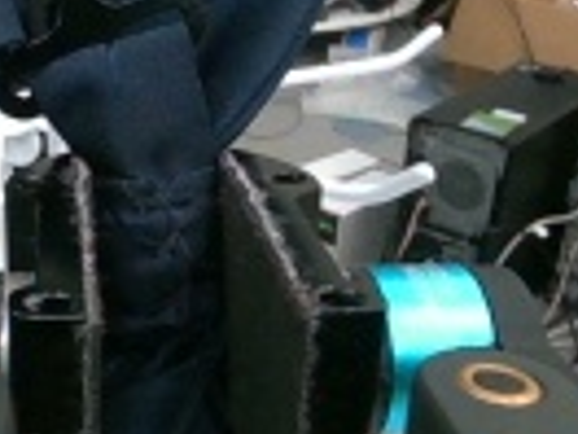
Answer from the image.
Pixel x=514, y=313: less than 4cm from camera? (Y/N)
N
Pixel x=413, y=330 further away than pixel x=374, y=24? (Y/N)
N
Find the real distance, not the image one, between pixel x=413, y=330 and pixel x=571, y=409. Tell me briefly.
As the crow flies, pixel x=413, y=330 to pixel x=571, y=409 is 1.7cm.
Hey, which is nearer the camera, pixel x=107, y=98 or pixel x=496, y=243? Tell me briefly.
Of pixel x=107, y=98 and pixel x=496, y=243, the shallower in depth is pixel x=107, y=98.
